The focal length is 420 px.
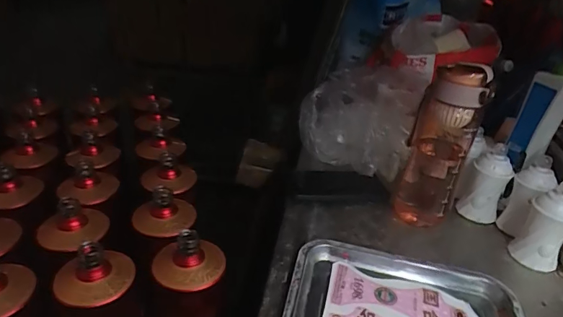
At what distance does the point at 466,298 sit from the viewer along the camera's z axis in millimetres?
501

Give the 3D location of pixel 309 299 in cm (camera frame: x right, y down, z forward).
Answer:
(3.2, 16.2, 48.1)

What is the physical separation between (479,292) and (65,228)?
50.1 cm

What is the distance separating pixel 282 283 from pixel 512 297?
0.860ft

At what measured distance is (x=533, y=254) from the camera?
1.863 ft

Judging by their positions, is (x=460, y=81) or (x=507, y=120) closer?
(x=460, y=81)

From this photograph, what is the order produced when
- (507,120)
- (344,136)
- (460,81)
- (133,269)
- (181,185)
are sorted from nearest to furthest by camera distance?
(133,269)
(460,81)
(181,185)
(344,136)
(507,120)

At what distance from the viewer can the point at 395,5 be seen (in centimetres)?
102.0

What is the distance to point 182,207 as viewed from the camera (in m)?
0.556

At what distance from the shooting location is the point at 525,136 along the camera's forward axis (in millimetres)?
776

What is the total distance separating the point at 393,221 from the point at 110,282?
0.409m

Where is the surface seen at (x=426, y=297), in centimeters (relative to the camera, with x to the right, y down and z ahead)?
(17.1, 16.3, 49.7)

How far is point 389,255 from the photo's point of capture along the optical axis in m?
0.536

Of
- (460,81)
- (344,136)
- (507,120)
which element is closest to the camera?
(460,81)

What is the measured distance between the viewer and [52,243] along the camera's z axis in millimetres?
484

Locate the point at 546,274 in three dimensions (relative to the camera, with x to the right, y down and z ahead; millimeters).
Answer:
(355, 155, 570)

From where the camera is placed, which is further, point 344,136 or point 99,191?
point 344,136

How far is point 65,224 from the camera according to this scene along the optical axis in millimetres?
500

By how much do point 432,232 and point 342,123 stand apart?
231mm

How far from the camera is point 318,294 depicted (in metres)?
0.489

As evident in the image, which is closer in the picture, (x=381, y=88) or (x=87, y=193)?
(x=87, y=193)

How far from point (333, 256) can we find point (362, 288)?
2.19 inches

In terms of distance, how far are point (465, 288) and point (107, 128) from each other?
0.665m
